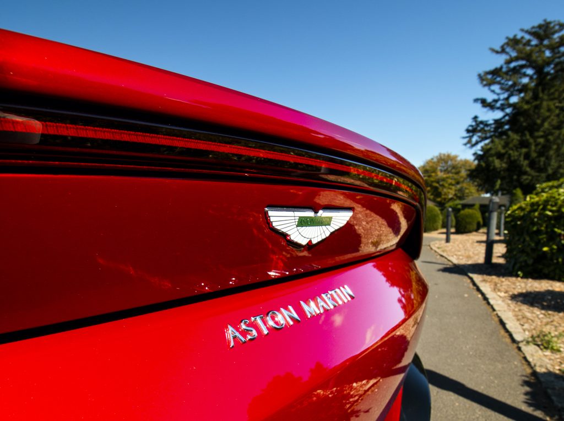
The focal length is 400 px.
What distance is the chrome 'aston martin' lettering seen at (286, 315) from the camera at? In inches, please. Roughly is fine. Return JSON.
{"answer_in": 25}
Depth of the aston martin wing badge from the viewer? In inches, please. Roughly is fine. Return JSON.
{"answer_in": 27}
